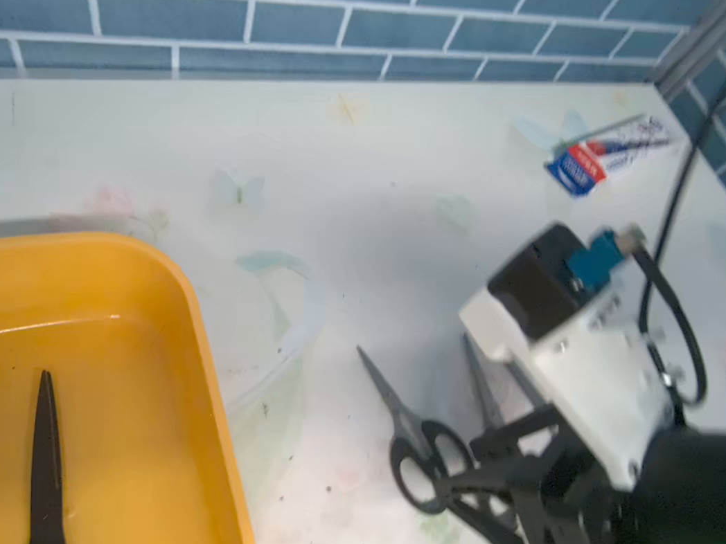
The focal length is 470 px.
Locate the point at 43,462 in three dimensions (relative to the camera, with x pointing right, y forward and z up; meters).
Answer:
(-0.171, 0.221, -0.095)

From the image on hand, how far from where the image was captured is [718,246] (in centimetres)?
57.7

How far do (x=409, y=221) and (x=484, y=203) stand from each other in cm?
9.2

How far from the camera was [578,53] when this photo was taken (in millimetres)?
613

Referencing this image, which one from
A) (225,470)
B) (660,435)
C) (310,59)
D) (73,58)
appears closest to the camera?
(660,435)

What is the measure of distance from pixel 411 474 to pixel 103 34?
40.4cm

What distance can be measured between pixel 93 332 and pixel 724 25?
2.485 ft

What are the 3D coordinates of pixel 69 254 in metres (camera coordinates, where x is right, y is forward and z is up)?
(-0.160, 0.240, 0.009)

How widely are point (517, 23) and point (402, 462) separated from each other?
0.45 meters

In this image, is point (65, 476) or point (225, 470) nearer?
point (225, 470)

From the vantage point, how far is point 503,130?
0.54 m

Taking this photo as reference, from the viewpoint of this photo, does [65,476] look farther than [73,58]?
No

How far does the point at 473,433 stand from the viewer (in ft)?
1.10

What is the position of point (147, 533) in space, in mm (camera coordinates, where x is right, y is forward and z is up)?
(-118, 227, -133)

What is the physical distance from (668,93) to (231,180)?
62.1cm

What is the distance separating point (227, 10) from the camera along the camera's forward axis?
41.4 cm

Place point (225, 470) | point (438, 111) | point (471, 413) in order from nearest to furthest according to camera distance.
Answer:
point (225, 470), point (471, 413), point (438, 111)

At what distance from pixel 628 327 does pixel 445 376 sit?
6.73 inches

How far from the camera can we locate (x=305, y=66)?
0.48m

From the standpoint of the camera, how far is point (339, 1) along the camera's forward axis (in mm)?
447

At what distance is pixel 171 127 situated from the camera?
382 millimetres

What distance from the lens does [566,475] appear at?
189 mm

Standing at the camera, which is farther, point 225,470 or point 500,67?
point 500,67
